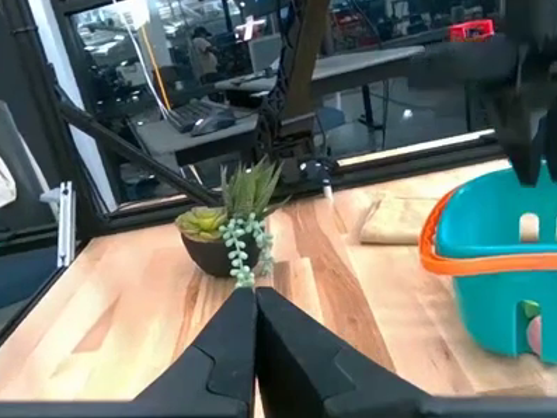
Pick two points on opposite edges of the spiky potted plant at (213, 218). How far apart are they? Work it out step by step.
Real span ≈ 10.5 cm
Opposite edges: (179, 216), (265, 223)
Span in the image = sqrt((265 - 179)^2 + (223 - 216)^2) = 86 px
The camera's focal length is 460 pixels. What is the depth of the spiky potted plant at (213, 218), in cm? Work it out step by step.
Distance = focal length * real span / span in the image = 460 * 10.5 / 86 = 56.2 cm
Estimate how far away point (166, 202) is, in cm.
83.8
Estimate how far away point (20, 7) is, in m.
0.692
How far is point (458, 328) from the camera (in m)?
0.369
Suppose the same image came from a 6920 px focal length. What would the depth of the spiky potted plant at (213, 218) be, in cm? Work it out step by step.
Distance = focal length * real span / span in the image = 6920 * 10.5 / 86 = 844.9 cm
